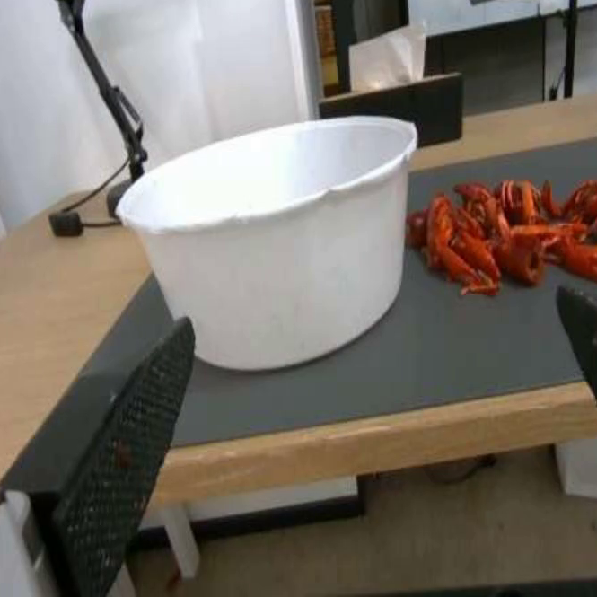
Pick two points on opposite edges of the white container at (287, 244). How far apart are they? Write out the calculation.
Physical size ~ 17.4 cm
Opposite edges: (157, 279), (405, 213)
Size in pixels = sqrt((405 - 157)**2 + (279 - 213)**2) = 257 px
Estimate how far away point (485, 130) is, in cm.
75.3
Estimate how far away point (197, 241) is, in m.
0.26
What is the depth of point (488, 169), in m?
0.59
